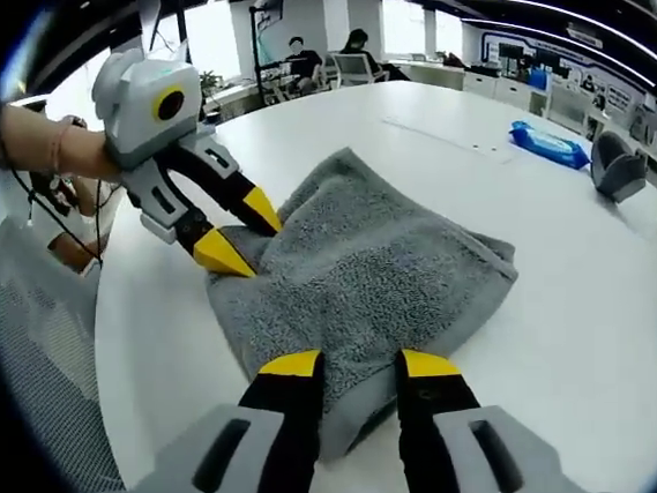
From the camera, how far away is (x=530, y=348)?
10.9 cm

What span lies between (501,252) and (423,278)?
6.3cm

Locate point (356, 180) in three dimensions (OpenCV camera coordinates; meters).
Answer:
(0.021, -0.052, 0.187)

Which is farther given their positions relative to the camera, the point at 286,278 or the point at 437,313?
the point at 286,278

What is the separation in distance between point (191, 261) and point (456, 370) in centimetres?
23.6

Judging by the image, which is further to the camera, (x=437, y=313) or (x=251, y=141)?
(x=251, y=141)

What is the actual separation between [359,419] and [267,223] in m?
0.151

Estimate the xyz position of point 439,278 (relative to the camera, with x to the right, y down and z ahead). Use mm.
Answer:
(63, 19, 130)

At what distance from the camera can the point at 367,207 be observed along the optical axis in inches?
6.94

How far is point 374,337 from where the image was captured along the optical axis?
0.393 feet

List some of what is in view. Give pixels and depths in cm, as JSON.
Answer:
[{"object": "towel", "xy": [365, 263], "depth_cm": 14.4}]

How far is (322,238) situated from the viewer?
17.1 centimetres

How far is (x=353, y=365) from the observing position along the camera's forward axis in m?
0.112

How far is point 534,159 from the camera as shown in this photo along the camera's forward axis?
28.5cm

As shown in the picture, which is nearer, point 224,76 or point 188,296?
point 188,296

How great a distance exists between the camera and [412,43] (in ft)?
12.654

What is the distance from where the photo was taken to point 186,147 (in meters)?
0.162

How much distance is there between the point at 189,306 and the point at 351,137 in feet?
1.137
